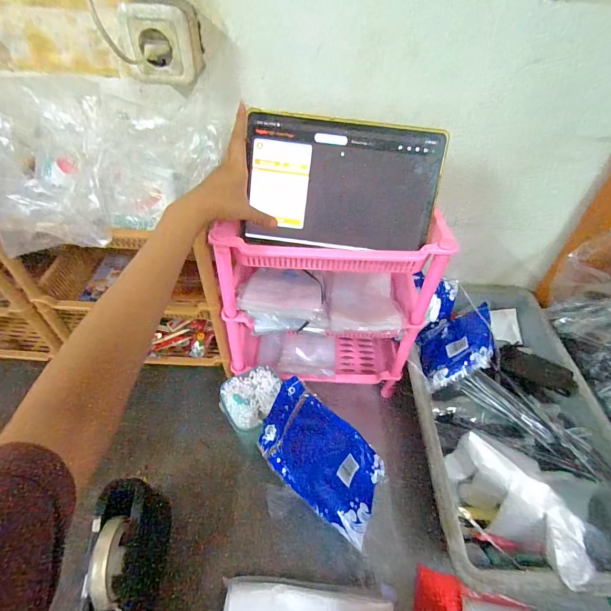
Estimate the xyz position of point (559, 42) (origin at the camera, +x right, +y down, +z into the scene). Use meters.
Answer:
(0.332, -0.343, 0.467)

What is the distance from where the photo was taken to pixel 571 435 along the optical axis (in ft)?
1.791

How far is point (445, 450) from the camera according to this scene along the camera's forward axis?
57.0cm

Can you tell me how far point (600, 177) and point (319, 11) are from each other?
0.509m

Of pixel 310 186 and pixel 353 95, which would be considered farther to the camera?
pixel 353 95

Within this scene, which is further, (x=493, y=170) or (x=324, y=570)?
(x=493, y=170)

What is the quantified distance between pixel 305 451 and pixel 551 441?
14.41 inches

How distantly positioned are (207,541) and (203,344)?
0.330m

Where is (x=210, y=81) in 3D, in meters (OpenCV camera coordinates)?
(-0.132, -0.311, 0.496)

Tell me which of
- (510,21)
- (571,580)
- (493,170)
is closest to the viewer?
(571,580)

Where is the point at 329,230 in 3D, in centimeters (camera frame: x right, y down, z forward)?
(3.2, -10.2, 48.5)

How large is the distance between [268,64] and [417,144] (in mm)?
235

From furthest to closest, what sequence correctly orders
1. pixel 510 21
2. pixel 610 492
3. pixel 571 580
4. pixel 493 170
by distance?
pixel 493 170 > pixel 610 492 > pixel 510 21 > pixel 571 580

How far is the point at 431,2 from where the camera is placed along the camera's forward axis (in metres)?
0.450

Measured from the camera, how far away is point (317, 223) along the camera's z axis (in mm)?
483

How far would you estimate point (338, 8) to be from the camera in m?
0.454

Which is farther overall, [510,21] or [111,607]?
[510,21]

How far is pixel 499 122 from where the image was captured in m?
0.559

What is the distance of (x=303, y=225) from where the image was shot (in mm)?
484

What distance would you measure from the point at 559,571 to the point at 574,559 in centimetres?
2.3

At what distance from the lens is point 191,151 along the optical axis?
18.13 inches

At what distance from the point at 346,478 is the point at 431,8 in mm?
644

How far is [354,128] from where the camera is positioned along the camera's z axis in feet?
1.494
